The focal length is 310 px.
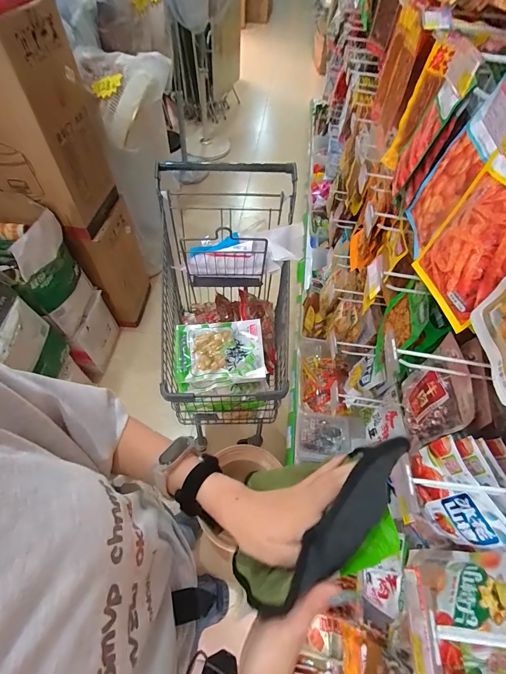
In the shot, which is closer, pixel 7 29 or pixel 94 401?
pixel 94 401

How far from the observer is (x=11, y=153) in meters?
0.906

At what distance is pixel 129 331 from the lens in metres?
1.613

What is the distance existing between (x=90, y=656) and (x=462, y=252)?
1.893ft

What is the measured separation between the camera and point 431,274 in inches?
20.67

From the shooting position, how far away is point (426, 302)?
659 millimetres

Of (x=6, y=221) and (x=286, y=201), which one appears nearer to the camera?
(x=286, y=201)

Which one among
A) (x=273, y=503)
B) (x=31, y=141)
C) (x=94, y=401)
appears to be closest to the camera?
(x=273, y=503)

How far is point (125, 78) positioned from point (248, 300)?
37.49 inches

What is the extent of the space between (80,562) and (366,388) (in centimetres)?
92.7

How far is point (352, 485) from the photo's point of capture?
0.262 meters

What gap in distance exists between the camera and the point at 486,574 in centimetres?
43.3

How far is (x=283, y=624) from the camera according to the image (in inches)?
9.24

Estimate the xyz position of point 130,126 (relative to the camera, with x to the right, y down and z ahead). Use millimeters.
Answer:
(-491, -841, 1253)

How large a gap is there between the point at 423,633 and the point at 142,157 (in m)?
1.606

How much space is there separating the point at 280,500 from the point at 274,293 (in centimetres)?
95.1

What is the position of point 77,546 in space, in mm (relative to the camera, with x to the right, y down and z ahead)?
(-112, 134, 200)

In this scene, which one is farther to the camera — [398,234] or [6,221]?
[6,221]

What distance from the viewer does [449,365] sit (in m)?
0.559

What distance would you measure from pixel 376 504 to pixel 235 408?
558mm

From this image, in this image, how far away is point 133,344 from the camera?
1.589m

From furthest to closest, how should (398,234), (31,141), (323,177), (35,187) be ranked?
1. (323,177)
2. (35,187)
3. (31,141)
4. (398,234)

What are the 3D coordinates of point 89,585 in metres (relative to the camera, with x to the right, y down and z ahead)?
(-0.103, 0.156, 0.196)
